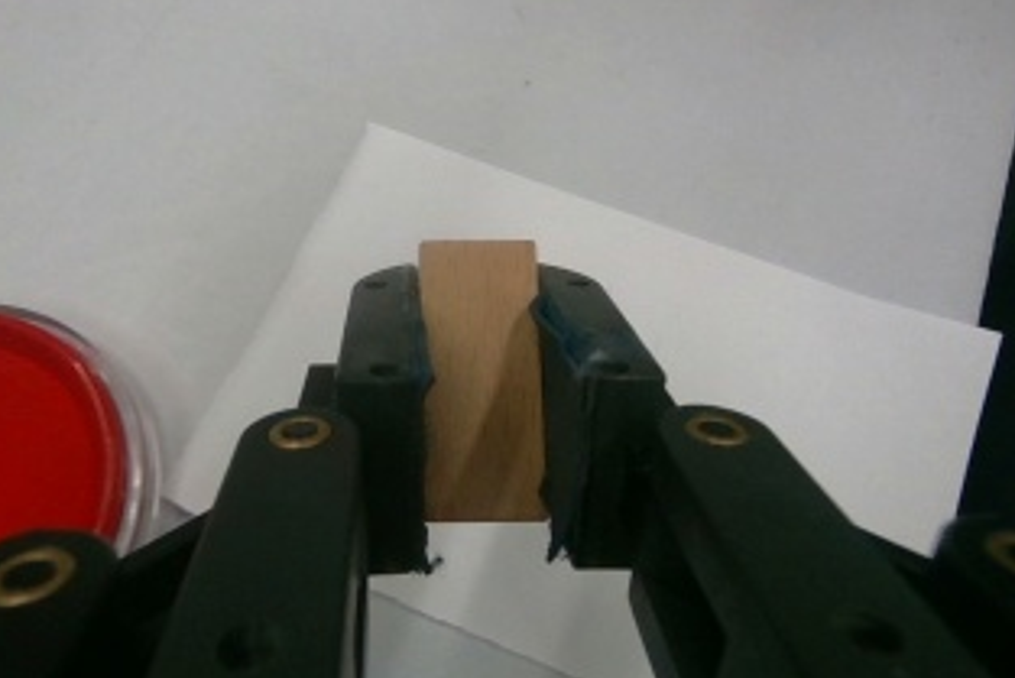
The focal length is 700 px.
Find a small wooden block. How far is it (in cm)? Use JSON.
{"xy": [478, 274], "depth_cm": 10.1}
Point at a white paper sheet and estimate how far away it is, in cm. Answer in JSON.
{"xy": [860, 374], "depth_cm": 15.0}
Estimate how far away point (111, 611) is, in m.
0.061
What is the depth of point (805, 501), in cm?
6.7
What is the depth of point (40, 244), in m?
0.165
